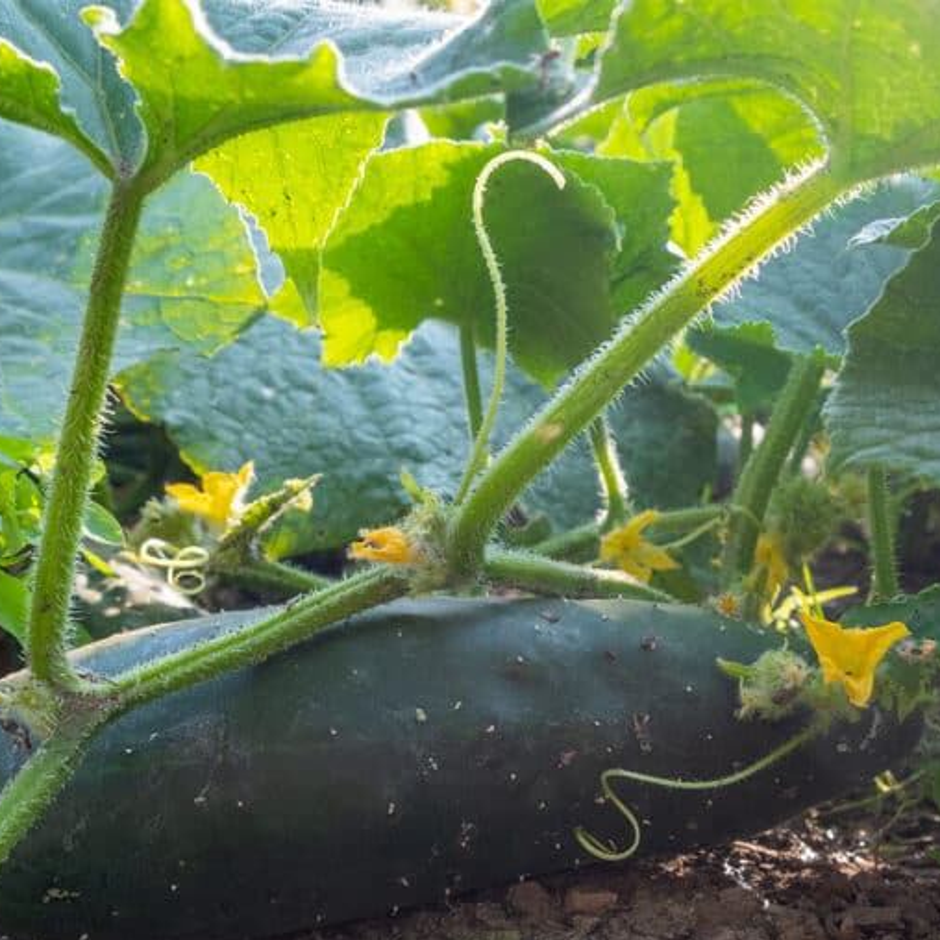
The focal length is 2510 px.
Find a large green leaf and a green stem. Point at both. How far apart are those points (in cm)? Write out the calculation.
Large green leaf: pixel (396, 428), depth ≈ 60.3 cm
Green stem: pixel (82, 443), depth ≈ 44.1 cm
Gap in the image plane ≈ 4.9 cm
Depth gap = 60.3 − 44.1 = 16.2 cm
Distance = √(gap in the image plane² + depth gap²) = √(4.9² + 16.2²) = 16.9 cm
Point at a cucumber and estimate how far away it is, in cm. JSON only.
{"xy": [372, 766], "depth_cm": 48.7}
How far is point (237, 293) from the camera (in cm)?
55.4
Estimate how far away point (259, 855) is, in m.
0.484
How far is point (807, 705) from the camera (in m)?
0.512
